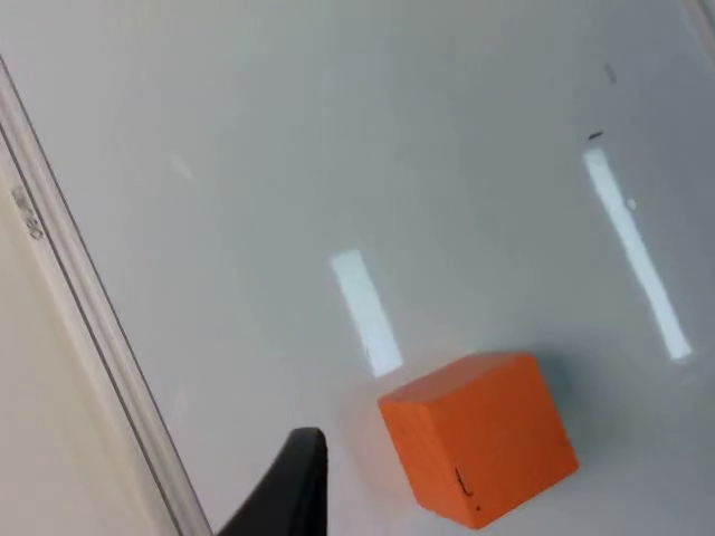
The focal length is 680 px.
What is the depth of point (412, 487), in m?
0.295
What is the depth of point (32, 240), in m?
0.270
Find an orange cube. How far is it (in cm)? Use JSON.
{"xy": [477, 432], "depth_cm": 25.7}
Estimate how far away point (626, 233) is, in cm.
37.0
